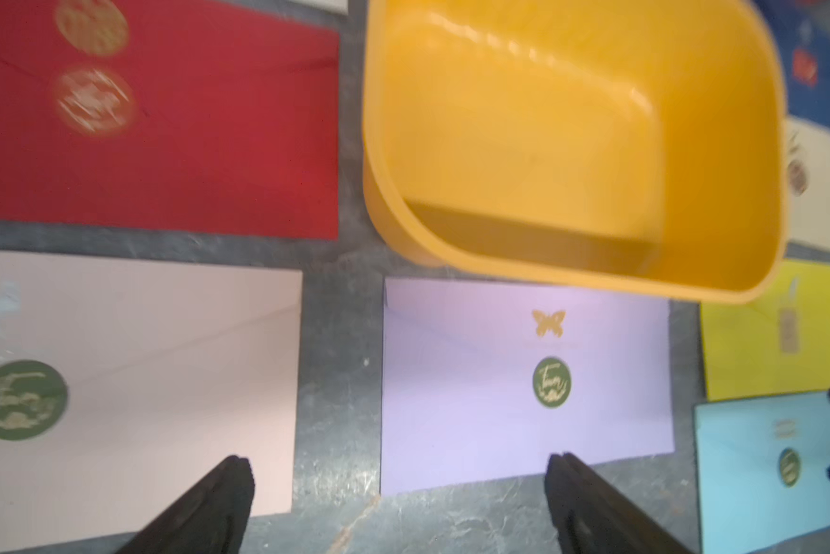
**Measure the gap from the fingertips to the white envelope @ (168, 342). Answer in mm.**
The gap between the jaw tips and the white envelope @ (168, 342) is about 119 mm.

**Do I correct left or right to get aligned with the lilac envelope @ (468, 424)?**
To grasp the lilac envelope @ (468, 424), the jaws have to slide right.

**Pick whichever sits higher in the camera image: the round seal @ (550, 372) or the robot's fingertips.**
The round seal @ (550, 372) is higher in the camera image.

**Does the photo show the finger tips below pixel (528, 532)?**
No.

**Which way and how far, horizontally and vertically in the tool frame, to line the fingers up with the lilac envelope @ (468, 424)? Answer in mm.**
To center the lilac envelope @ (468, 424) on the tool axis, the gripper moves 42 mm to the right and 63 mm down.

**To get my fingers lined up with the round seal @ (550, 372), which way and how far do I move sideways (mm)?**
Compared with the fingertips, the round seal @ (550, 372) sits off to the side by 99 mm to the right.

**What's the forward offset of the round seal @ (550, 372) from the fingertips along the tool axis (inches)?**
Looking down the gripper's axis, the fingertips are behind the round seal @ (550, 372) by 3.8 in.

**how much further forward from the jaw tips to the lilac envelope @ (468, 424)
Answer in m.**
The along-axis distance from the fingertips to the lilac envelope @ (468, 424) works out to 0.071 m.

